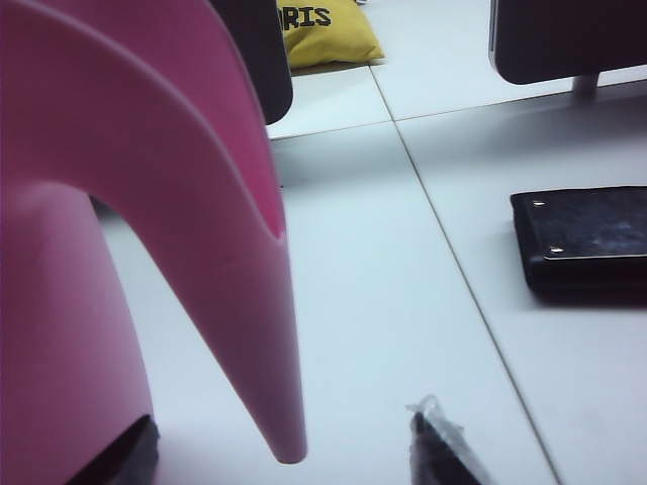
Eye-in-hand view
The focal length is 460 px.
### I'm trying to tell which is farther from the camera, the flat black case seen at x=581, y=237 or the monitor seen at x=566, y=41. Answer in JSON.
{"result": "monitor"}

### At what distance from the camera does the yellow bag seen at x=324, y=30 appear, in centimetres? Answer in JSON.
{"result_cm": 63.4}

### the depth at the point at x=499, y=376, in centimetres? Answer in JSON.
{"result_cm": 24.0}

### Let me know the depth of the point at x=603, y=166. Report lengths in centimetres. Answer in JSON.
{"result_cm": 37.8}

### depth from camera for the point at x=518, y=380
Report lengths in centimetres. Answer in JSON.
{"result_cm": 23.7}

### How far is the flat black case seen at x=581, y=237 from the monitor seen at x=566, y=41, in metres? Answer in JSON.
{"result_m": 0.278}

